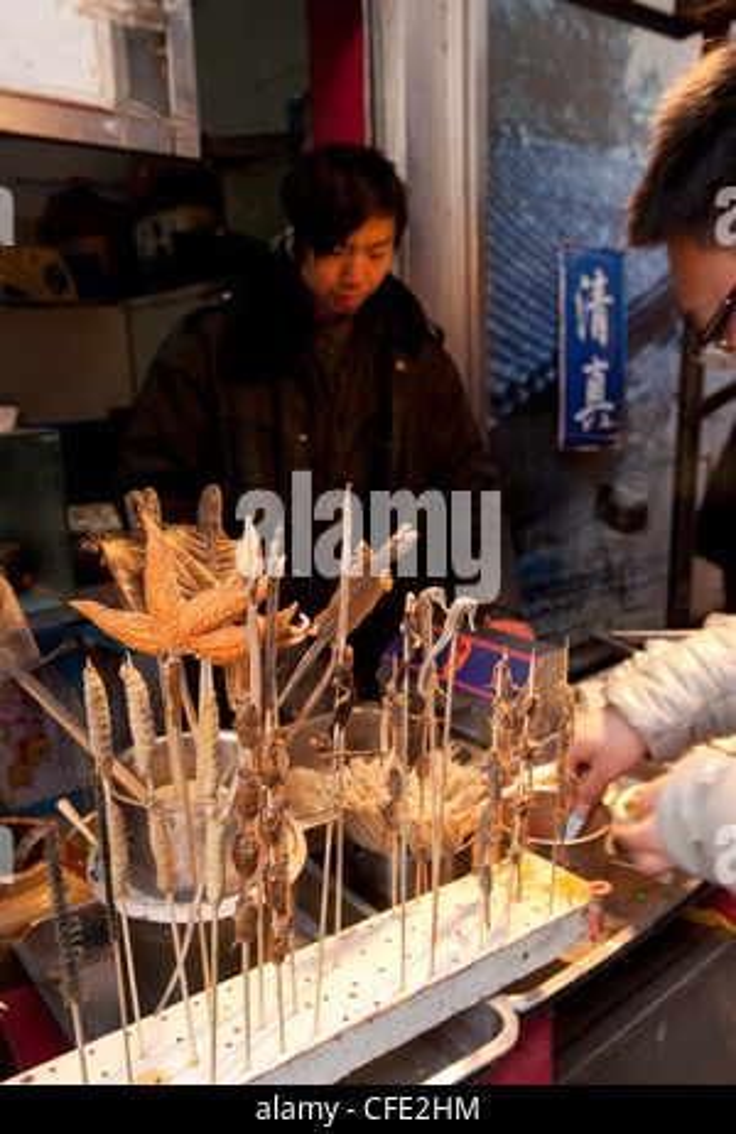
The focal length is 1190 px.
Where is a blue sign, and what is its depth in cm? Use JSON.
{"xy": [590, 347], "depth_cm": 215.0}
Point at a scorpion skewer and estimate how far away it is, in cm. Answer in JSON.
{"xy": [334, 742], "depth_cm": 71.3}
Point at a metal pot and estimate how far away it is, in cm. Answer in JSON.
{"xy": [182, 828], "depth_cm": 75.7}
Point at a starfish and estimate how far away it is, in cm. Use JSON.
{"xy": [185, 614], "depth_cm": 69.6}
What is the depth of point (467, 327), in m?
1.717
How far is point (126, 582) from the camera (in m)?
0.747
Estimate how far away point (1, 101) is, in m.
1.134
